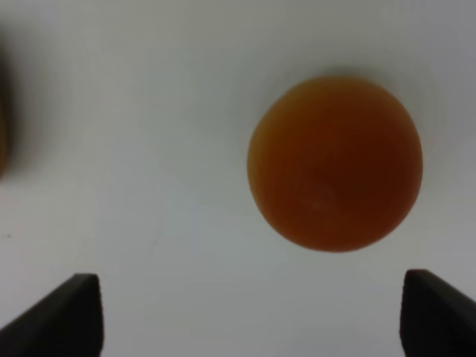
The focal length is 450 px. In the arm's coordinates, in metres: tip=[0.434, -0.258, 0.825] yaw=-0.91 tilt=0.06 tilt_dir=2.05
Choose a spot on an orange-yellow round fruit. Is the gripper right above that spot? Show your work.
Orange-yellow round fruit: pixel (334, 163)
Going straight down, the gripper lands at: (256, 197)
Gap right in the image ≈ 0.028 m
Gap up in the image ≈ 0.019 m
Image right, in the arm's axes = (cos(yaw), sin(yaw)) = (cos(-0.91), sin(-0.91)) = (0.614, -0.790)
Image up, in the arm's axes = (-sin(yaw), cos(yaw)) = (0.790, 0.614)
Move = gap right × image right + gap up × image up = 0.028 × (0.614, -0.790) + 0.019 × (0.790, 0.614) = (0.032, -0.010) m
Goal = tip + move = (0.434, -0.258) + (0.032, -0.010) = (0.466, -0.268) m
Distance to move = √(0.032² + (-0.010)²) = 0.034 m
Lined up (within 0.02 m)? 0.034 ≥ 0.02, so no
